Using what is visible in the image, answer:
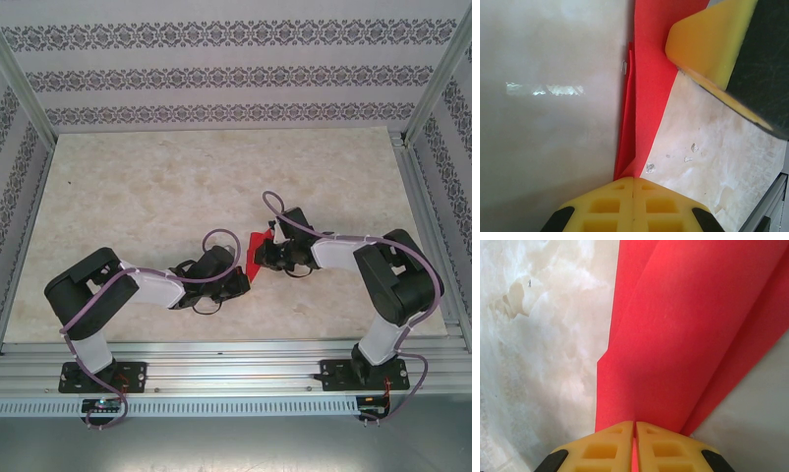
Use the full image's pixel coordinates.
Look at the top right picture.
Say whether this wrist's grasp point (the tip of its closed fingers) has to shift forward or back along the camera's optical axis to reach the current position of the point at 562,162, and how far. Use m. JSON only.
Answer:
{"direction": "back", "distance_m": 0.023}

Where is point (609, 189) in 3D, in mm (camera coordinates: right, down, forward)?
(-9, 29, 76)

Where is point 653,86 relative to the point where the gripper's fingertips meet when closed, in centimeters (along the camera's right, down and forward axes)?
(1.0, -5.0, 0.1)

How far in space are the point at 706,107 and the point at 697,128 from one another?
0.02 meters

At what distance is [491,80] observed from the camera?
5.3cm

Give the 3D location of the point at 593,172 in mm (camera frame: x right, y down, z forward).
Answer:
(-16, 23, 81)

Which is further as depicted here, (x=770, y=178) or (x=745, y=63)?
(x=770, y=178)

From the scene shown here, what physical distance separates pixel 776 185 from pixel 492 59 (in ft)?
1.83

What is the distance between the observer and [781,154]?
40.7cm

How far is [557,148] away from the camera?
6.9cm

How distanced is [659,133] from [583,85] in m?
0.05

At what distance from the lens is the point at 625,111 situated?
0.09 metres

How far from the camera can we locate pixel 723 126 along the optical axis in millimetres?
167

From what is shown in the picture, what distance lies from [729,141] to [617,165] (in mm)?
139

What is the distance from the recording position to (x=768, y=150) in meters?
0.31

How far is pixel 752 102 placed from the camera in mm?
61

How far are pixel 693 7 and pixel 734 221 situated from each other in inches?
9.65

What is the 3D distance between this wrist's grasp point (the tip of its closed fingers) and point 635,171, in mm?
7

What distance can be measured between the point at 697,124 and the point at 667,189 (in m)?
0.07

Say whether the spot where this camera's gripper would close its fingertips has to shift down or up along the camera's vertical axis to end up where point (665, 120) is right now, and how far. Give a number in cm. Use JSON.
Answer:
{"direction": "up", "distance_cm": 3.3}

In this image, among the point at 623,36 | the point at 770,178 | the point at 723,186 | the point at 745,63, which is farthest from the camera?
the point at 770,178

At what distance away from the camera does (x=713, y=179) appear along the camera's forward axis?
0.554ft

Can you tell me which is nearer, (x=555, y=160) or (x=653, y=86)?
(x=555, y=160)

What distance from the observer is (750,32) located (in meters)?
0.06

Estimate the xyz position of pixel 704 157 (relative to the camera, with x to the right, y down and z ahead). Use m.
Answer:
(0.057, 0.031, 0.149)

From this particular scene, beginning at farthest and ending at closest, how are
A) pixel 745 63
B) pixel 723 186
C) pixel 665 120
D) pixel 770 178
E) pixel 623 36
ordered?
pixel 770 178 > pixel 723 186 > pixel 665 120 > pixel 623 36 > pixel 745 63

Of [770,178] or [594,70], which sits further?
[770,178]
